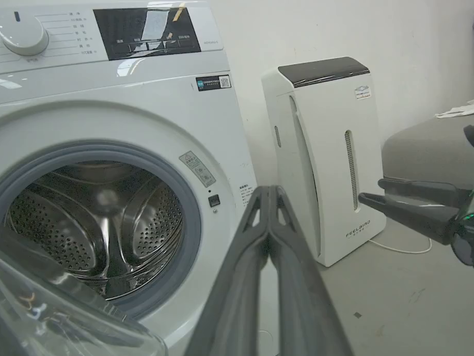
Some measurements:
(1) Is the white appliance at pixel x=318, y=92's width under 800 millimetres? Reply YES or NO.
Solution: YES
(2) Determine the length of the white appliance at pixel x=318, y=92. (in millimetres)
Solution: 737
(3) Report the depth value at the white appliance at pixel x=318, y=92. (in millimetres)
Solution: 799
